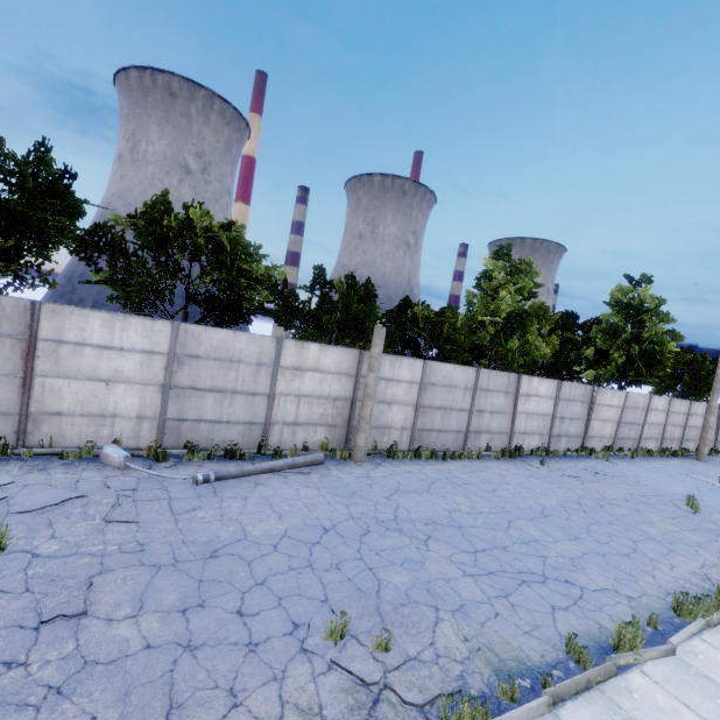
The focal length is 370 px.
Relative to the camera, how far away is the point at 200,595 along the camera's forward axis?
18.2ft

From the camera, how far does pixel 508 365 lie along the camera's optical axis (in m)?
20.3

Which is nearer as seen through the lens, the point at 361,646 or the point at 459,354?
the point at 361,646

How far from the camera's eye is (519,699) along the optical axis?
15.3ft

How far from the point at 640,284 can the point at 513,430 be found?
16.8 m

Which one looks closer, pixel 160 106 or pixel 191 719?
pixel 191 719

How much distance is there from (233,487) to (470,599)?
5.84 m

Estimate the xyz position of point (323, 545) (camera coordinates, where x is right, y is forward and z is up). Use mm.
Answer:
(-716, 7346, -3661)

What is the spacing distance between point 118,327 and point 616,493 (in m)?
17.6

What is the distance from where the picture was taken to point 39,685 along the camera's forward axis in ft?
12.9

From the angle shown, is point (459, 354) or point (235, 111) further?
point (235, 111)

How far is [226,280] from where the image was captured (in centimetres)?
1620

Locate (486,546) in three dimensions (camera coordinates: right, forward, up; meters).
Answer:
(2.84, 8.34, -4.21)

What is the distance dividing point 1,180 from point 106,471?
11.1 metres

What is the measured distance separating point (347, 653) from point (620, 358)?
98.0 ft

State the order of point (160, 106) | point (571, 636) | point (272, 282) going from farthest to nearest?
point (160, 106) → point (272, 282) → point (571, 636)

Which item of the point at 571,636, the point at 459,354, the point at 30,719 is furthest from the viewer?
the point at 459,354

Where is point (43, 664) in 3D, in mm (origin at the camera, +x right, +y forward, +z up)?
(-3486, 4167, -3366)

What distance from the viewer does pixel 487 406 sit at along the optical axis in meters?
16.8

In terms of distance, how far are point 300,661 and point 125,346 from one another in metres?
8.79

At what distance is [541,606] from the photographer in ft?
21.5

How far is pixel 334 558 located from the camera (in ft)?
22.9

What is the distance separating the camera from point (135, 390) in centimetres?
1037
